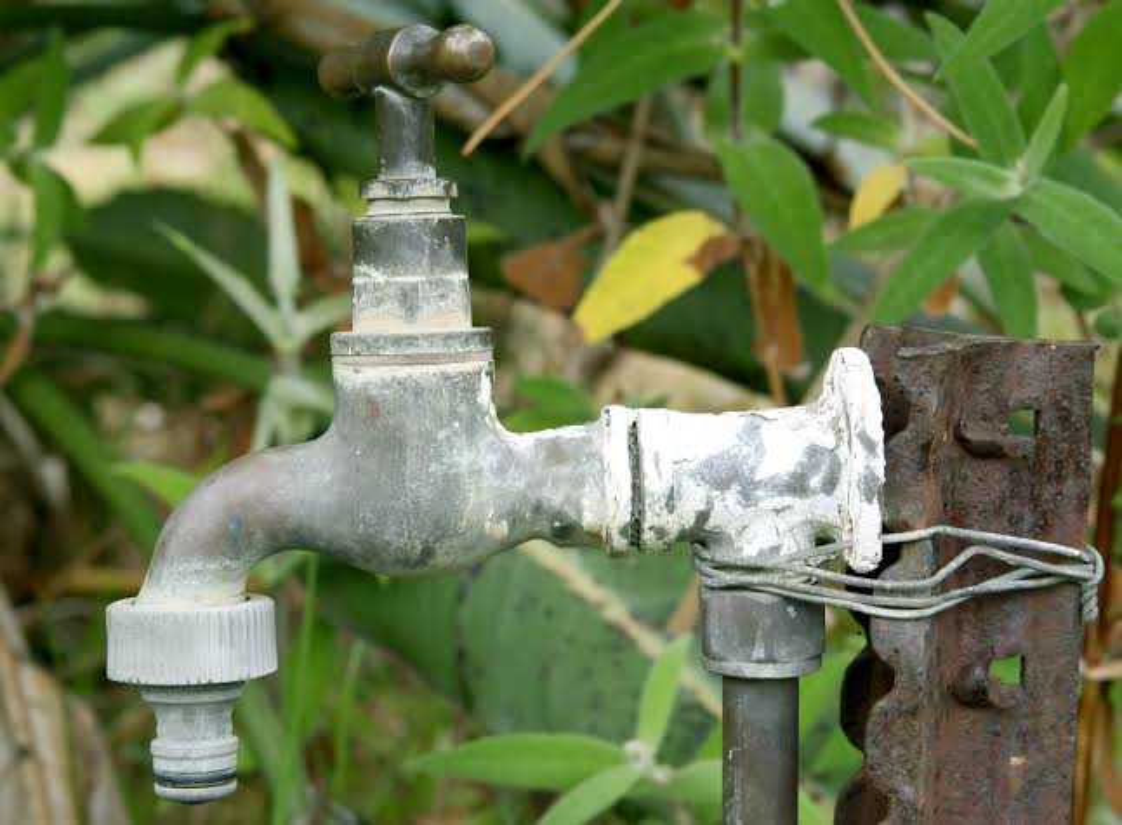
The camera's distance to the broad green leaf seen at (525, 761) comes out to 59.4 cm.
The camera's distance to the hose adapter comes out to 49.7 cm.
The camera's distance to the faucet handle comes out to 49.0 cm.
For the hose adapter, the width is 3.4 cm.
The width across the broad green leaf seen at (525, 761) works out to 1.3 cm.
